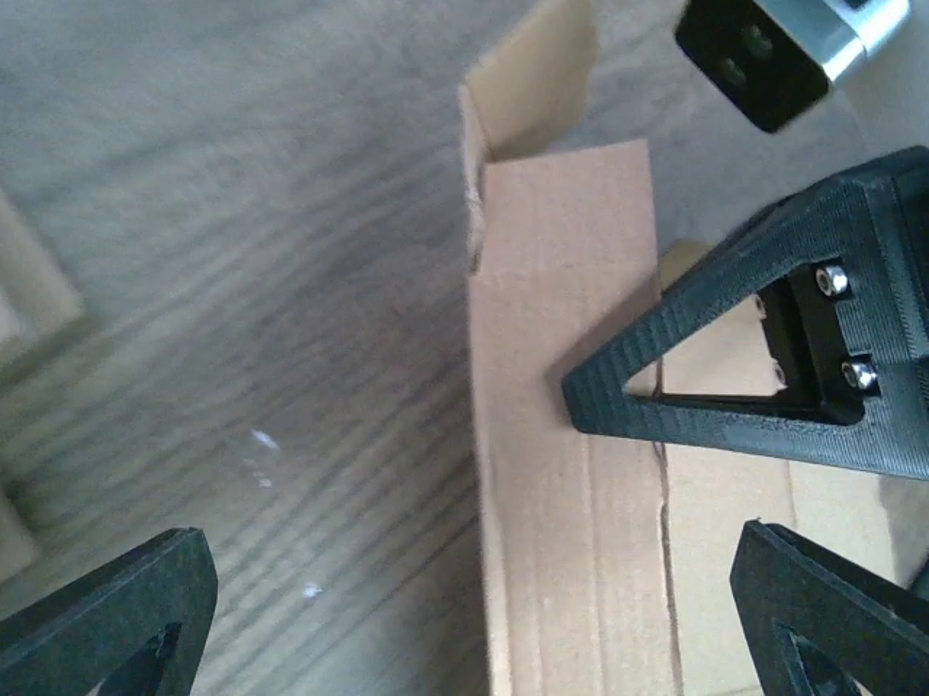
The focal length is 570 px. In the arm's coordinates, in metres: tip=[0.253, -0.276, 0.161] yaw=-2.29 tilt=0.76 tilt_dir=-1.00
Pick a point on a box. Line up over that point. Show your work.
Box: at (611, 532)
Spot straight below the gripper: (382, 539)
Error right in the image: about 0.045 m
Error up in the image: about 0.003 m
Image right, in the arm's axes = (cos(yaw), sin(yaw)) = (cos(-2.29), sin(-2.29)) = (-0.659, -0.752)
Image up, in the arm's axes = (-sin(yaw), cos(yaw)) = (0.752, -0.659)
Move = error right * image right + error up * image up = 0.045 * (-0.659, -0.752) + 0.003 * (0.752, -0.659) = (-0.027, -0.036) m
New position = tip + move = (0.253, -0.276) + (-0.027, -0.036) = (0.226, -0.312) m
Distance to move = sqrt((-0.027)^2 + (-0.036)^2) = 0.045 m
Lined up before the move (within 0.02 m)? 0.045 >= 0.02, so no
